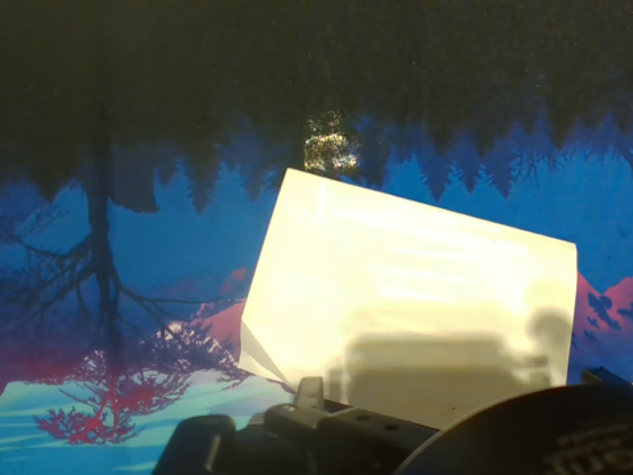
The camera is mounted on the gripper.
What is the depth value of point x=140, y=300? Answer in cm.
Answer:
43 cm
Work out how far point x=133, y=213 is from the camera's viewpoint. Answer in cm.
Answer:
43 cm
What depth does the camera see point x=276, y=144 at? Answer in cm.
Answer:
43 cm
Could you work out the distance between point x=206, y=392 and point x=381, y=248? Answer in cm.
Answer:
16 cm
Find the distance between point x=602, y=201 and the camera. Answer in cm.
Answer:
41 cm
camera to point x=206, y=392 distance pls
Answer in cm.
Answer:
43 cm
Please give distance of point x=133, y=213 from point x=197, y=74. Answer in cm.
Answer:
11 cm
